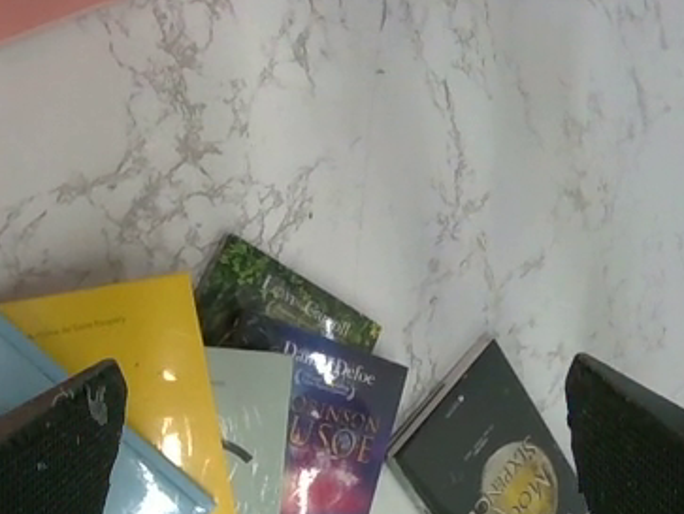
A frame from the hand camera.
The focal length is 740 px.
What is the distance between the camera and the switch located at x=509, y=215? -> No switch in view, so I can't say.
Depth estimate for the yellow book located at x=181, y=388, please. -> About 18.0 in.
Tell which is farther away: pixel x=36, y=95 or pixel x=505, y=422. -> Pixel x=505, y=422.
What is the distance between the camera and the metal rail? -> I can't spot any metal rail.
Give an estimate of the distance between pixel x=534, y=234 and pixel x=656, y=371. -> About 9.8 in.
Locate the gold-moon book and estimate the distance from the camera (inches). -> x=500, y=471, 25.7 in
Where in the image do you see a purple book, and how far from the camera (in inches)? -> x=330, y=464, 21.3 in
